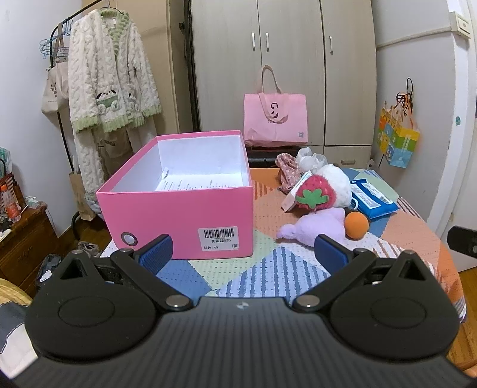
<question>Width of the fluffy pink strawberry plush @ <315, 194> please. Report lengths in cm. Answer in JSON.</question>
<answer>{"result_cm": 6.1}</answer>
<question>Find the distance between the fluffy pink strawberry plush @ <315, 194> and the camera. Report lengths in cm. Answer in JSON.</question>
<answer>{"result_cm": 32.8}</answer>
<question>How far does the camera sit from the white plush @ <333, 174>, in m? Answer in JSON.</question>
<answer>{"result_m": 0.364}</answer>
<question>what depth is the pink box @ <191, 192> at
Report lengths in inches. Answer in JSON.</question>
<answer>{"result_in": 9.6}</answer>
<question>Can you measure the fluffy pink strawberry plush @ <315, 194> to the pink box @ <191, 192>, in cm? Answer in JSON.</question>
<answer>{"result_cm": 18.9}</answer>
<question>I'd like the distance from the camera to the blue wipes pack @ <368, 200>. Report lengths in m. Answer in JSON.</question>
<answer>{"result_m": 0.370}</answer>
